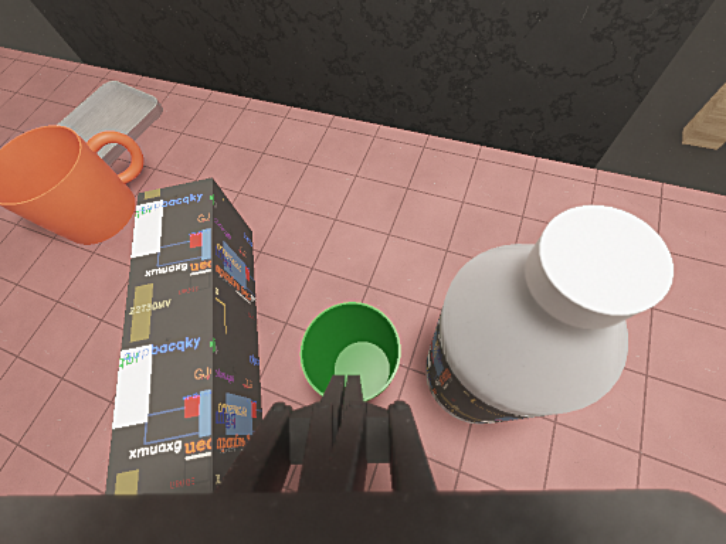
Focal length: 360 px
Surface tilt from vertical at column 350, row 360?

90°.

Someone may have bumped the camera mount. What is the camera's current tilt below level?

65°.

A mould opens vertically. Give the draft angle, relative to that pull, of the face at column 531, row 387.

30°.

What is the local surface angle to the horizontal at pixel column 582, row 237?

0°.

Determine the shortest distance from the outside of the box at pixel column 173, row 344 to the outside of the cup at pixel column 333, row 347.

4.7 centimetres.

